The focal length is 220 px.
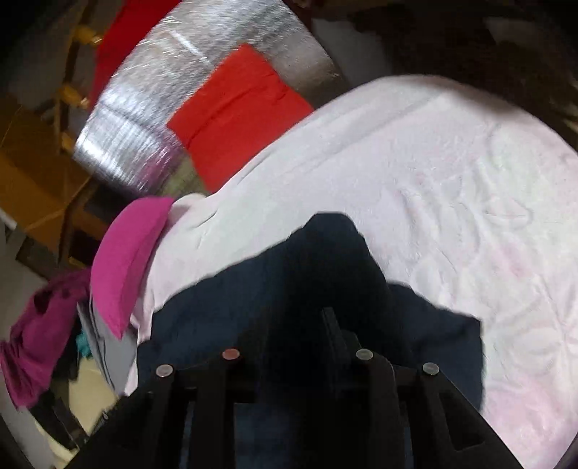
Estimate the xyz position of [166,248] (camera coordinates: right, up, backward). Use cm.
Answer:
(-31.9, 1.3, -49.5)

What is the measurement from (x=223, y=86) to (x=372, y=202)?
2.012 ft

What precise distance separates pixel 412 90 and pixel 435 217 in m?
0.295

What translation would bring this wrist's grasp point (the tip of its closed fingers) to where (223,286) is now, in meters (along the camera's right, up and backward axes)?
(-0.072, 0.003, -0.087)

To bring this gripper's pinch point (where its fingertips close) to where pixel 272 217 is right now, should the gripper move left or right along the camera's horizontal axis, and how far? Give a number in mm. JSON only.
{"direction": "left", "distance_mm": 33}

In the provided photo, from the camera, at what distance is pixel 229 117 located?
53.5 centimetres

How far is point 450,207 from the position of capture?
0.573 feet

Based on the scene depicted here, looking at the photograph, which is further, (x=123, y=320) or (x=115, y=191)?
(x=115, y=191)

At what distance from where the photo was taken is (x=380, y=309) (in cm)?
13.2

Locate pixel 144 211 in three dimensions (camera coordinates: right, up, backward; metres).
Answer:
(-0.365, 0.102, -0.452)

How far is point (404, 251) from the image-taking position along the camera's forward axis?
189mm

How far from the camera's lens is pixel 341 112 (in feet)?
1.250

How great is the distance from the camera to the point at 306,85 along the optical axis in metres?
0.603

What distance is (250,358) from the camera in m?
0.077

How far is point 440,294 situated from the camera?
0.153 meters

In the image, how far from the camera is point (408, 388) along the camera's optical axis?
6.2cm

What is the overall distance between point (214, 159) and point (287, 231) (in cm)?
42.7

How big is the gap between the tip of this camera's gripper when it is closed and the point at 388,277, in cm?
10.6

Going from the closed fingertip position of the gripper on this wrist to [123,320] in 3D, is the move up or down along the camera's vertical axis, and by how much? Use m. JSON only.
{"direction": "down", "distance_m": 0.140}

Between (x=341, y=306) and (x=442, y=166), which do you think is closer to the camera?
(x=341, y=306)

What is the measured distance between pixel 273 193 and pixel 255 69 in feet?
1.520

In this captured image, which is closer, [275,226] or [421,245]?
[421,245]

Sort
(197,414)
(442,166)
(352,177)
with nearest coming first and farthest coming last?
1. (197,414)
2. (442,166)
3. (352,177)

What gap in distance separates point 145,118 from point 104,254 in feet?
1.710

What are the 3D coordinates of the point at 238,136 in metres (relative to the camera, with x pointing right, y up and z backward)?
(-0.150, 0.322, -0.537)

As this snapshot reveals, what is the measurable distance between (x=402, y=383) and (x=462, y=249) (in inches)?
5.98

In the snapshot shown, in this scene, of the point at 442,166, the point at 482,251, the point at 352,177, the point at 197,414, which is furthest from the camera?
the point at 352,177
